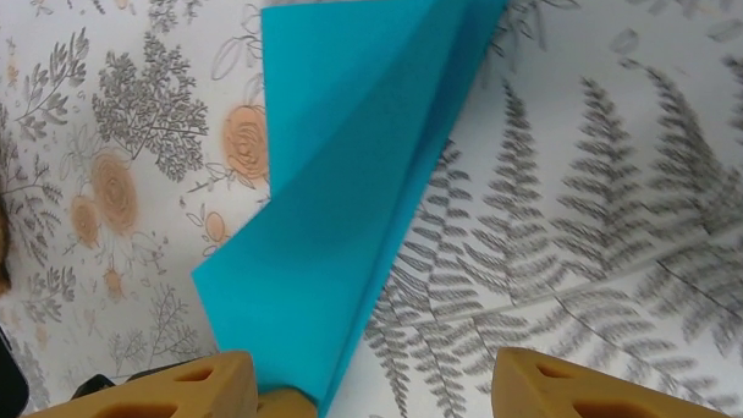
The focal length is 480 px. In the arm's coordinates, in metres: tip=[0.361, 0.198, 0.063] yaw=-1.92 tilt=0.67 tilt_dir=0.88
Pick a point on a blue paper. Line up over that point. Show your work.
Blue paper: at (330, 102)
Where the gripper would land: (480, 288)
Offset right in the picture ≈ -0.050 m
Offset up in the picture ≈ 0.049 m
Picture right, in the arm's axes = (cos(yaw), sin(yaw)) = (cos(-1.92), sin(-1.92)) = (-0.342, -0.940)
Picture up, in the arm's axes = (-sin(yaw), cos(yaw)) = (0.940, -0.342)
Move = offset right × picture right + offset up × picture up = -0.050 × (-0.342, -0.940) + 0.049 × (0.940, -0.342) = (0.063, 0.030) m
Target = tip + move = (0.361, 0.198) + (0.063, 0.030) = (0.424, 0.228) m
Length of the move = √(0.063² + 0.030²) = 0.070 m
Lined up already (within 0.02 m)? 0.070 ≥ 0.02, so no
